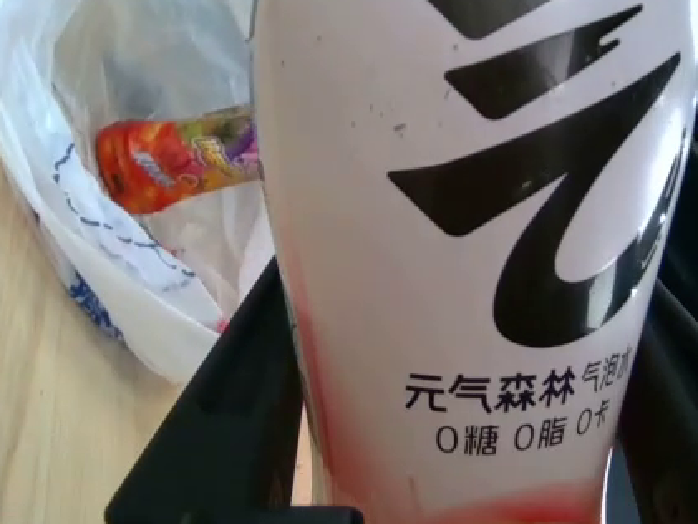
**How distant is the spot at pixel (294, 214) from the spot at pixel (43, 400)?
A. 8.8 in
B. 15.3 in**
A

**For this photo, is the spot at pixel (320, 249) or the spot at pixel (43, 400) closer to the camera?
A. the spot at pixel (320, 249)
B. the spot at pixel (43, 400)**
A

**Compare the depth of the spot at pixel (231, 115) and the spot at pixel (385, 128); which is closer to the camera?
A. the spot at pixel (385, 128)
B. the spot at pixel (231, 115)**
A

**Distance of the spot at pixel (111, 322) from the lens?
A. 32.0 in
B. 12.4 in
C. 51.6 in
D. 19.9 in**
B

**please estimate depth for the spot at pixel (168, 309)
A. 7.2 in
B. 11.7 in
C. 18.8 in**
B

**the camera and the spot at pixel (294, 214) less than 2 in apart?
A. Yes
B. No**
B

**Checking: how far is the spot at pixel (385, 128) from the spot at pixel (231, 115)?
A. 13.7 in
B. 8.8 in**
A

